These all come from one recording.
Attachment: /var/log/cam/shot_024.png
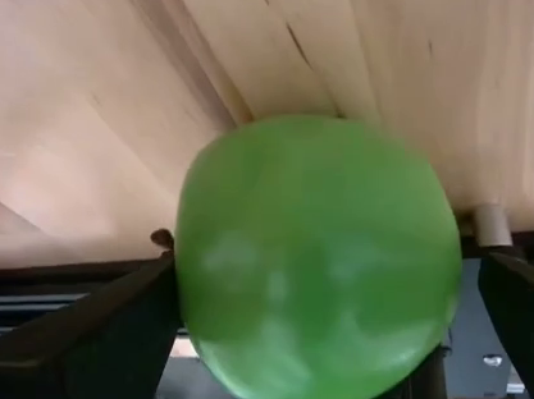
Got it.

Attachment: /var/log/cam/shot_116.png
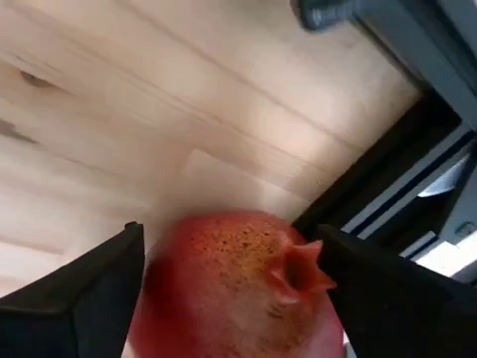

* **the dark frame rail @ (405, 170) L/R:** right
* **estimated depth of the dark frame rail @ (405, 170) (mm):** 132
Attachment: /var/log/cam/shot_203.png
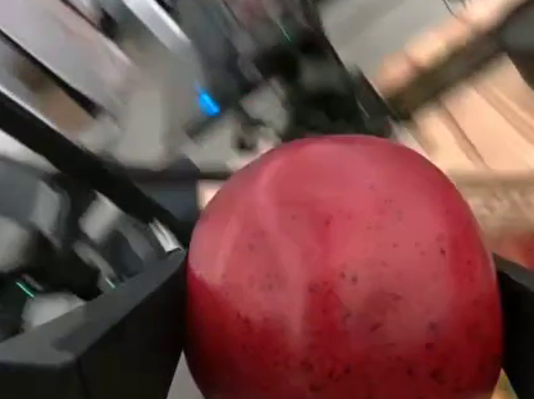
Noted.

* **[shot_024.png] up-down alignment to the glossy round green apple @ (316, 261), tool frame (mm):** 12 up
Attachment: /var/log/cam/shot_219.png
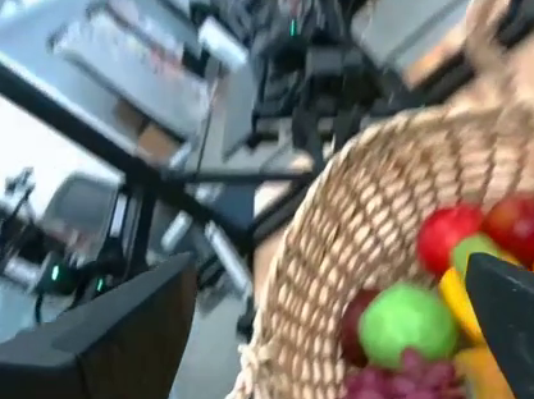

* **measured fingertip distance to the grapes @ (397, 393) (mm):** 231
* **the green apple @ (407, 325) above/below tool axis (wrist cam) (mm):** 160 down
